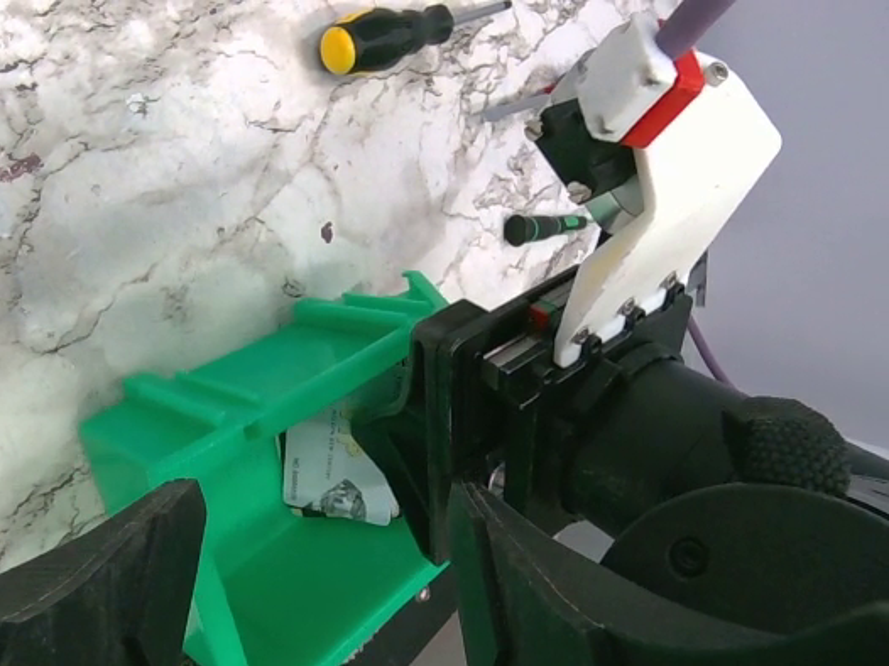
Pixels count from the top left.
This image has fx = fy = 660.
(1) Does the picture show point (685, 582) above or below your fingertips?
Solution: below
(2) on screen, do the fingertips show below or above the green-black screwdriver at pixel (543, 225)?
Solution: below
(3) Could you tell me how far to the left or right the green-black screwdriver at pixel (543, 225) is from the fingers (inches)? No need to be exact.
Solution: 5 inches to the right
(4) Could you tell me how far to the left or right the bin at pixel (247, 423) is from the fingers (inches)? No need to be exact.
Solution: 1 inch to the left
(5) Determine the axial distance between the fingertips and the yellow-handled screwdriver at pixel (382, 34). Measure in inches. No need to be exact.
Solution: 9 inches
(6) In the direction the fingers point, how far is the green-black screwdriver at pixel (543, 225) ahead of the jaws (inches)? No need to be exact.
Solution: 11 inches
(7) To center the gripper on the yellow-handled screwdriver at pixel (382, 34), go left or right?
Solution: right
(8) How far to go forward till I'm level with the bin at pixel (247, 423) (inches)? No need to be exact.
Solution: 2 inches
